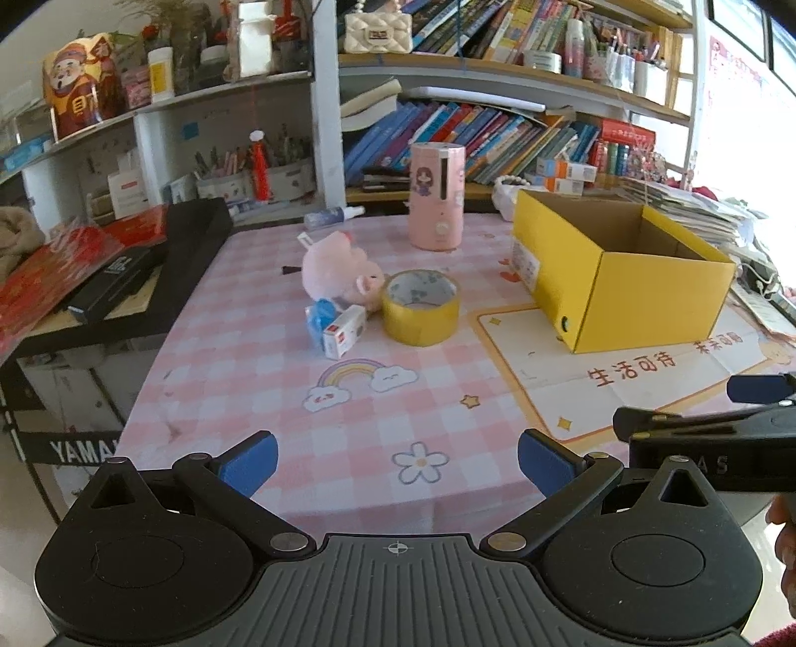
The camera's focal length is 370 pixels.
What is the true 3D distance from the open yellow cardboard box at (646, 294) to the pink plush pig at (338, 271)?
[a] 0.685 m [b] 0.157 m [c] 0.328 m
c
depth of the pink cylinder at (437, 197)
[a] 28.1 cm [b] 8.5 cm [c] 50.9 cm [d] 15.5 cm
c
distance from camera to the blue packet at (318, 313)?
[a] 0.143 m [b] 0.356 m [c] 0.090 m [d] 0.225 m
b
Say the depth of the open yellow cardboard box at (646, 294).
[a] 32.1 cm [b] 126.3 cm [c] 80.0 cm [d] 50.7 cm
a
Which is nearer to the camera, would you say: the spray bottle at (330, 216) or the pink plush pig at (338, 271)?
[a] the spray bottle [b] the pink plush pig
b
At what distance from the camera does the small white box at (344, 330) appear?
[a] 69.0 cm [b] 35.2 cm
b
